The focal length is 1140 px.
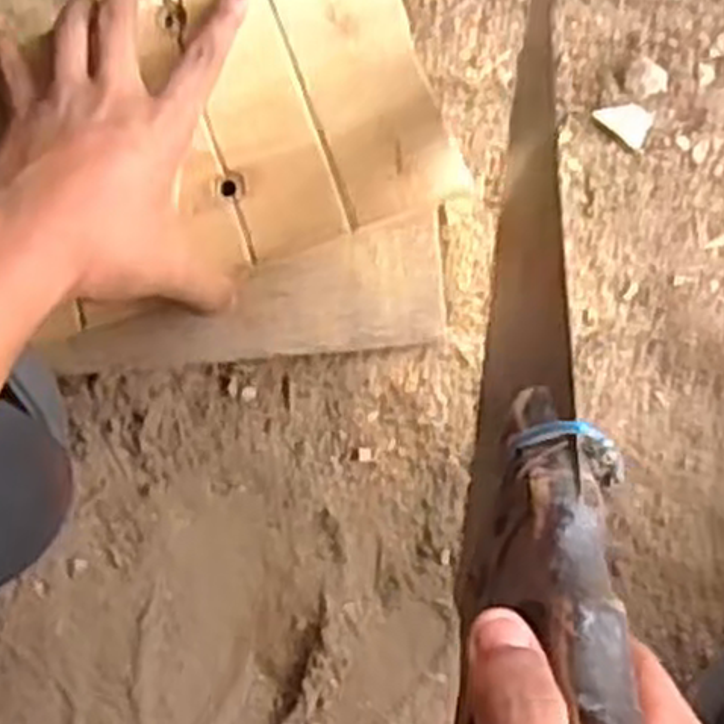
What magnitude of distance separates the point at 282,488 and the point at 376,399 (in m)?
0.07

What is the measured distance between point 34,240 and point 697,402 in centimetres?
34.6

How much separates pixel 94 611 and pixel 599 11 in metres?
0.41

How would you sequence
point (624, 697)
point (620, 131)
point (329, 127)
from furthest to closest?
point (620, 131) > point (329, 127) > point (624, 697)

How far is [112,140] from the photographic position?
43.0 cm

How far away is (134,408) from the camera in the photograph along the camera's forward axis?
593 millimetres

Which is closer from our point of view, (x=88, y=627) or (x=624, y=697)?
(x=624, y=697)

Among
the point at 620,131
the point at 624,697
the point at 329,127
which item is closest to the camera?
the point at 624,697

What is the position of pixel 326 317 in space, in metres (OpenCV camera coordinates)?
(-0.016, -0.020, 0.517)

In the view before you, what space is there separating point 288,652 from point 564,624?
0.33 meters

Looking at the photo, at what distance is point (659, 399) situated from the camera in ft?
1.91

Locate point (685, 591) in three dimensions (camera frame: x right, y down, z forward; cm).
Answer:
(16.1, 11.4, 57.7)

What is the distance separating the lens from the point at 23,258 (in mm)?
380

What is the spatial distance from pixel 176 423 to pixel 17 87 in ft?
0.66

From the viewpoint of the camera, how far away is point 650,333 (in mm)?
581

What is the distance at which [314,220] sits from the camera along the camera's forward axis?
0.49 meters

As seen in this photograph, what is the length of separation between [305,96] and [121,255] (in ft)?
0.38

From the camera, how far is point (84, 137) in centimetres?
42.8

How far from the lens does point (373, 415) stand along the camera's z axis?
58.8 centimetres

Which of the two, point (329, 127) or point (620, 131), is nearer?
point (329, 127)

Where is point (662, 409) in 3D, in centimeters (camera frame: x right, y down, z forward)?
(15.2, 2.4, 58.3)

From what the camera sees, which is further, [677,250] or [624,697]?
[677,250]

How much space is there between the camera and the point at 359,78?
1.612 ft
